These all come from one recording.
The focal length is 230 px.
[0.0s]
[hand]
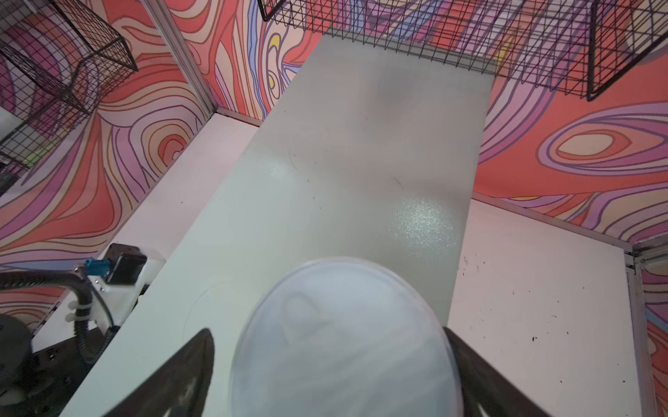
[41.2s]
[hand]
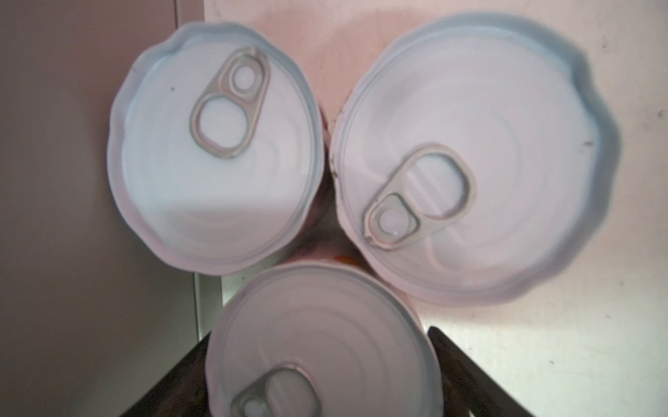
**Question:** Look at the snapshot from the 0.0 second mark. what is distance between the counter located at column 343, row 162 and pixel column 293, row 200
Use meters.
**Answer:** 0.058m

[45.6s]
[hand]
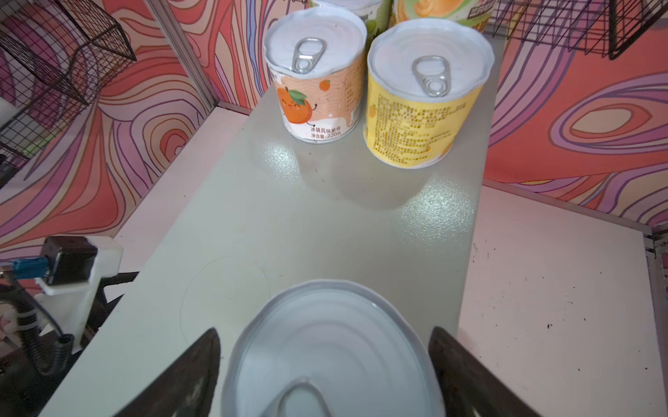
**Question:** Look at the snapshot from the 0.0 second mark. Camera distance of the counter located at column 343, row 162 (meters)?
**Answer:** 0.220m

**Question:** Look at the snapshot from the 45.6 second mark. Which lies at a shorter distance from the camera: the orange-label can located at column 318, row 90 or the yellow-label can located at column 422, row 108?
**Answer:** the yellow-label can

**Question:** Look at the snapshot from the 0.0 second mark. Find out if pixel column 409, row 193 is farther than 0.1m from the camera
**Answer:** yes

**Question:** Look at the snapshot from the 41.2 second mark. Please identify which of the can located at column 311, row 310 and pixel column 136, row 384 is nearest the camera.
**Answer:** the can located at column 311, row 310

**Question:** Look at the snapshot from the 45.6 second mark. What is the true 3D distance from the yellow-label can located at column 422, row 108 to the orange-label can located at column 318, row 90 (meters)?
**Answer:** 0.070m

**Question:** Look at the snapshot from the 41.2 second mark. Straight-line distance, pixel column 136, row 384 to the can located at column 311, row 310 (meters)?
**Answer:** 0.086m

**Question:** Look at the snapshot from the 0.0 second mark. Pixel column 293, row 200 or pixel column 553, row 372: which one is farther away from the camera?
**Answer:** pixel column 553, row 372

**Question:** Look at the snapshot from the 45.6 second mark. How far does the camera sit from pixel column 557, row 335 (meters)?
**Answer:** 0.424m

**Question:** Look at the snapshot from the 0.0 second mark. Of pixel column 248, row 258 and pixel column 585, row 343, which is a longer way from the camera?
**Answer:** pixel column 585, row 343

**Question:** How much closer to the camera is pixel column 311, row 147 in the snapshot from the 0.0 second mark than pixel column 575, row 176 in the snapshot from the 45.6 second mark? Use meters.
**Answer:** 0.265m

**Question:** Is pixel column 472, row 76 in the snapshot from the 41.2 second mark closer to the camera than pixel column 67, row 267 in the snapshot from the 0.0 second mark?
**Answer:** yes

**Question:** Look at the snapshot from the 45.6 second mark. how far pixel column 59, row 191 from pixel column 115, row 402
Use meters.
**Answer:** 0.624m

